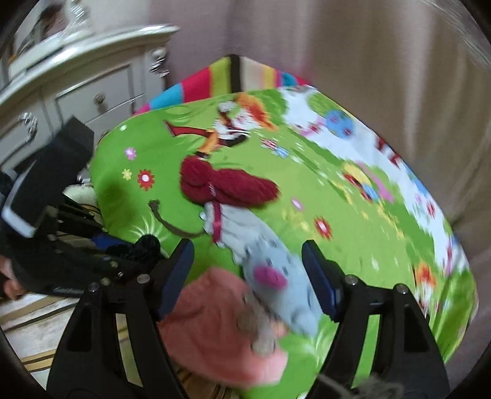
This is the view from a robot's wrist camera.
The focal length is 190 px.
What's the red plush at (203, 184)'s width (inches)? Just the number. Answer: 1.8
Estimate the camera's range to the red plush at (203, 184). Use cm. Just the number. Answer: 22.1
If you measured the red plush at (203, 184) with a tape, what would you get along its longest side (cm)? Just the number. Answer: 11.0
